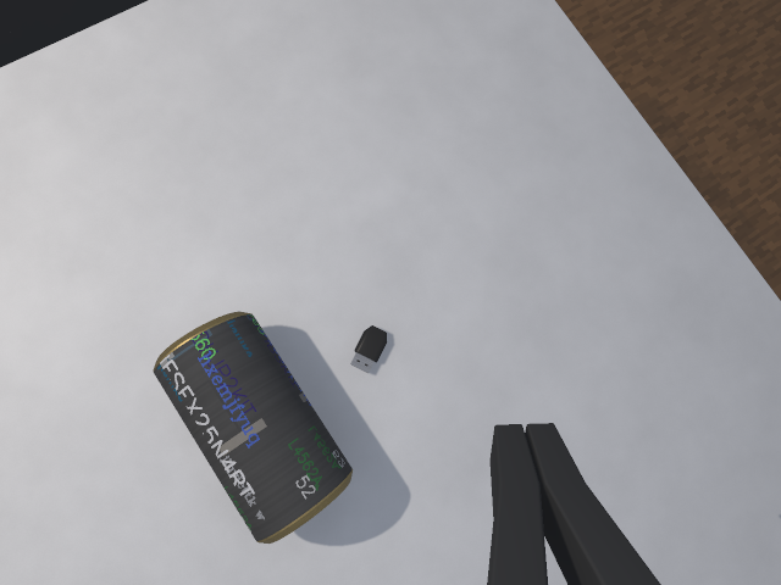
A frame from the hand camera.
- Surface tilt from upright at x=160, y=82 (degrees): 90
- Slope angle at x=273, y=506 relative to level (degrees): 15
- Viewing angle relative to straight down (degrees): 12
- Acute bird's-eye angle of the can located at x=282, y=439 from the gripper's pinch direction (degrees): 57
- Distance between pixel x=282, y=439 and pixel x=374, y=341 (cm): 9.5
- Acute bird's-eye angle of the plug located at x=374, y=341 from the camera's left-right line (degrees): 64
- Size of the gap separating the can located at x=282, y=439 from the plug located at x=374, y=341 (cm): 3.9
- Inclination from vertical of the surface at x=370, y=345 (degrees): 90
